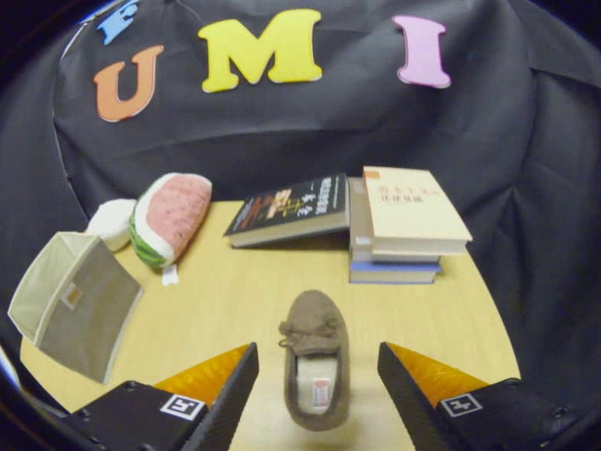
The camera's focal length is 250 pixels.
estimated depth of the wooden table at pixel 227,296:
0.411 meters.
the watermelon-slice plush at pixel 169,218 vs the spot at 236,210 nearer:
The watermelon-slice plush at pixel 169,218.
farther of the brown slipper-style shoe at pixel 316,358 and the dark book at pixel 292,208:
The dark book.
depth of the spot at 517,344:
0.453 meters.
